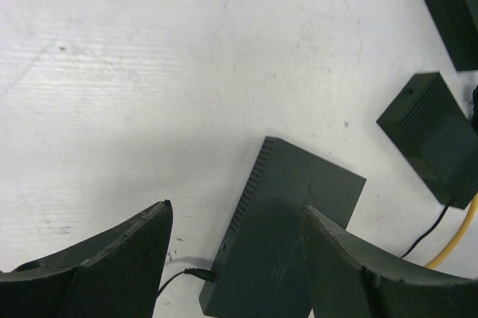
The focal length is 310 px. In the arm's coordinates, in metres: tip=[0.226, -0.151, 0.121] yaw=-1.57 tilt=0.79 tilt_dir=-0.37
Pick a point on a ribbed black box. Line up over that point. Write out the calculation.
Ribbed black box: pixel (426, 126)
Going straight down, the gripper lands at: (192, 174)
Gap right in the picture ≈ 0.217 m
Gap up in the picture ≈ 0.040 m
Picture right, in the arm's axes = (cos(yaw), sin(yaw)) = (cos(-1.57), sin(-1.57)) = (0.001, -1.000)
Picture up, in the arm's axes = (-sin(yaw), cos(yaw)) = (1.000, 0.001)
Move = gap right * picture right + gap up * picture up = 0.217 * (0.001, -1.000) + 0.040 * (1.000, 0.001) = (0.040, -0.217) m
Goal = tip + move = (0.226, -0.151) + (0.040, -0.217) = (0.266, -0.368) m
Length of the move = sqrt(0.040^2 + (-0.217)^2) = 0.221 m
Already lined up (within 0.02 m)? 0.221 >= 0.02, so no
